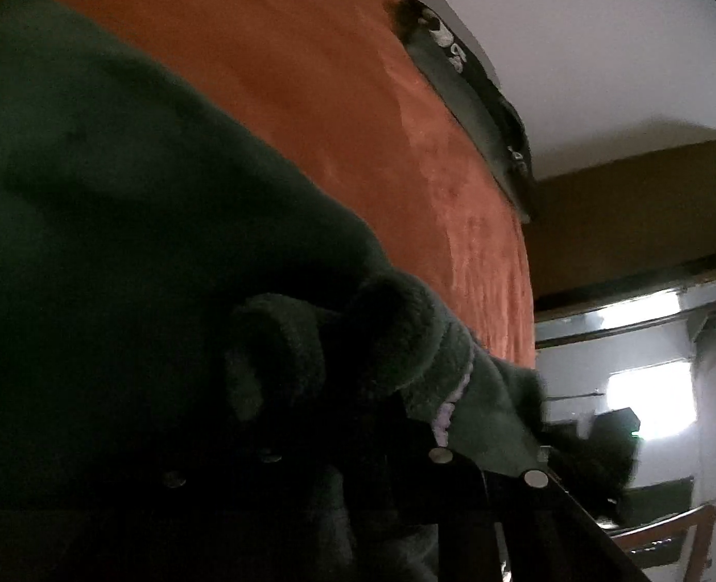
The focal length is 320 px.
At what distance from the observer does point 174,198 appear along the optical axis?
9.5 cm

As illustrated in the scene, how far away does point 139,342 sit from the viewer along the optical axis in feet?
0.271

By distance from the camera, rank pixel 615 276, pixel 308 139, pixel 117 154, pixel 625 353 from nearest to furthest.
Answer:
1. pixel 117 154
2. pixel 308 139
3. pixel 615 276
4. pixel 625 353

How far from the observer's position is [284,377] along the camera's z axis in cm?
10.2

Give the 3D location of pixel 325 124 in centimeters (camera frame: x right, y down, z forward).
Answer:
(-2.1, -10.8, 18.5)

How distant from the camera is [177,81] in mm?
94

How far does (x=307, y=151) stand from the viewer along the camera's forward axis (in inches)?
6.58

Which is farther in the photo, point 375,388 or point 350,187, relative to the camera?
point 350,187

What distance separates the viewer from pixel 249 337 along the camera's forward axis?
0.103 m

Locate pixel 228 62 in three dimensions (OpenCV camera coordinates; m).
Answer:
(-0.069, -0.126, 0.130)

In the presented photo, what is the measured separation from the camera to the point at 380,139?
23.7 centimetres

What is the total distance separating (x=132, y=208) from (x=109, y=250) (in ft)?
0.053

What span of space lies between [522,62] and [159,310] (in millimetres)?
1300

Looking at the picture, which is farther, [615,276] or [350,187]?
[615,276]

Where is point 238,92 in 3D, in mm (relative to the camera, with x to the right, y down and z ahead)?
(-61, -104, 133)

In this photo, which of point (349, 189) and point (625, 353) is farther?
point (625, 353)

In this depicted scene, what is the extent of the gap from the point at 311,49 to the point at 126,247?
20.4cm

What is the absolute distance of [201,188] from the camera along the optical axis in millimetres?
102

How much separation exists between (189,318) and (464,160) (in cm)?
46.5

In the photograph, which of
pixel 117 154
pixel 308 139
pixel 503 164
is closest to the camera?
pixel 117 154

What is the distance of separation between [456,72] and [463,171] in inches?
8.33

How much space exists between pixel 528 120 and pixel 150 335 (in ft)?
4.741

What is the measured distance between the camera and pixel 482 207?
457 millimetres
